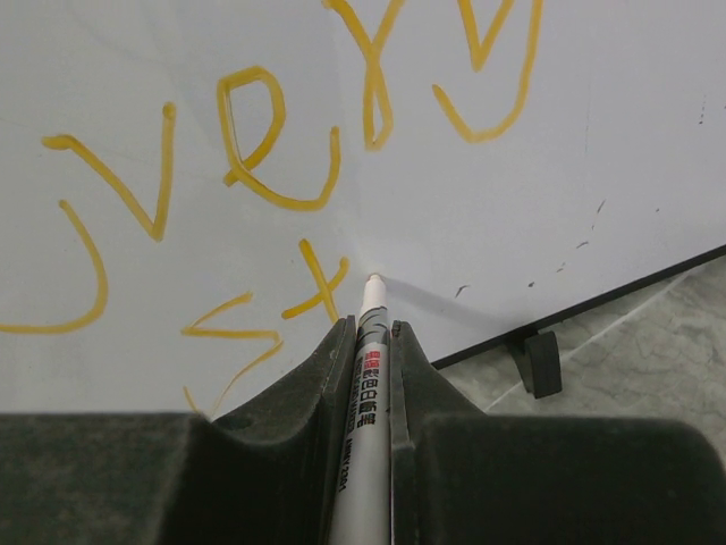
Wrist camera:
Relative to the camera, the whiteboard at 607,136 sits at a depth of 172 millimetres.
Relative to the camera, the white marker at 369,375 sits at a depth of 119 millimetres.
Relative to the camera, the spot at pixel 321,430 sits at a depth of 80 millimetres.
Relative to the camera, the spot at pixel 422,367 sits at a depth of 107 millimetres.
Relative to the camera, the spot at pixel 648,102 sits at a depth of 167 millimetres.
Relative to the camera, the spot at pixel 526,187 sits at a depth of 179 millimetres.
